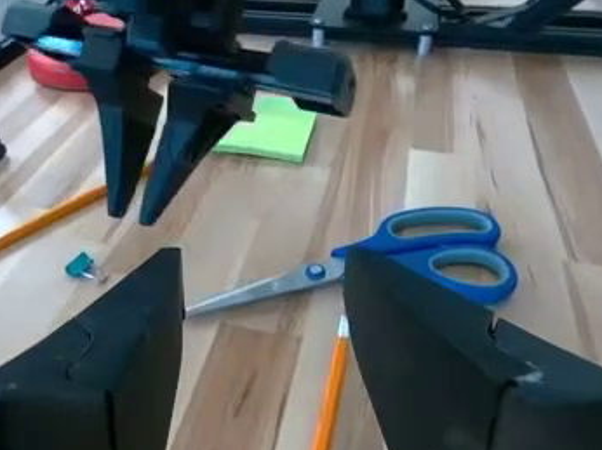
> Turned upside down by a half turn, would the image show the scissors in its right half?
no
> If I push the scissors from its right side, will it move toward the centre or away from the centre of the photo?
toward the centre
